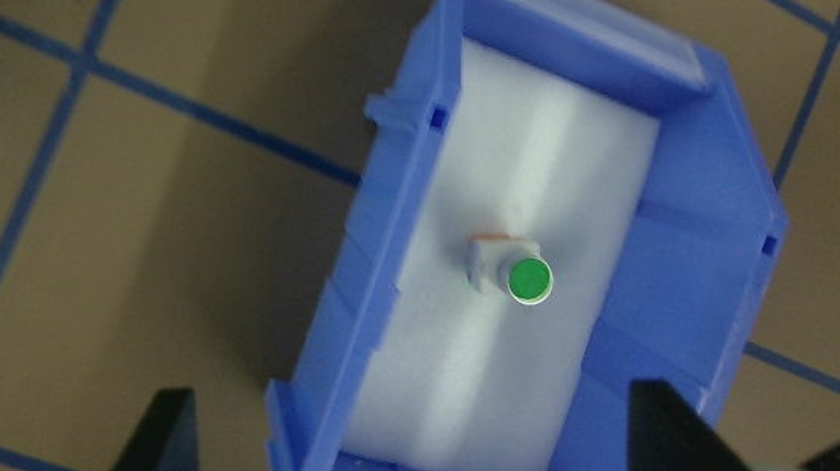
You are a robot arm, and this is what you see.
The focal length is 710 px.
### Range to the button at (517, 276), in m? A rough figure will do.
0.43 m.

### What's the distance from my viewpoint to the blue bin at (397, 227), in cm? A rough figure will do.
33 cm or so.

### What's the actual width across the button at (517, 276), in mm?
I'd estimate 27 mm.

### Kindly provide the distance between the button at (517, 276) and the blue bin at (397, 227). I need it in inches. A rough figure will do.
Roughly 5 in.

